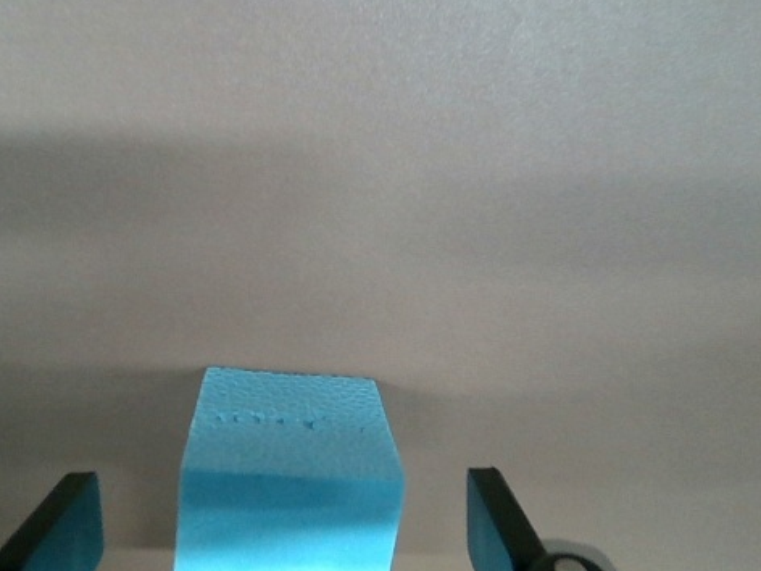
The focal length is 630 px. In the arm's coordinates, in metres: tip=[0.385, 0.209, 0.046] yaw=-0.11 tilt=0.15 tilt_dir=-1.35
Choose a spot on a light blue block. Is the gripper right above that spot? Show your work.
Light blue block: at (292, 489)
Going straight down, the gripper lands at: (285, 478)
Offset right in the picture: about 0.002 m
Offset up in the picture: about 0.001 m
Picture right, in the arm's axes = (cos(yaw), sin(yaw)) = (cos(-0.11), sin(-0.11)) = (0.994, -0.110)
Picture up, in the arm's axes = (-sin(yaw), cos(yaw)) = (0.110, 0.994)
Move = offset right * picture right + offset up * picture up = 0.002 * (0.994, -0.110) + 0.001 * (0.110, 0.994) = (0.002, 0.001) m
Target = tip + move = (0.385, 0.209) + (0.002, 0.001) = (0.387, 0.210) m
Length of the move = sqrt(0.002^2 + 0.001^2) = 0.002 m
Lined up (within 0.02 m)? 0.002 < 0.02, so yes
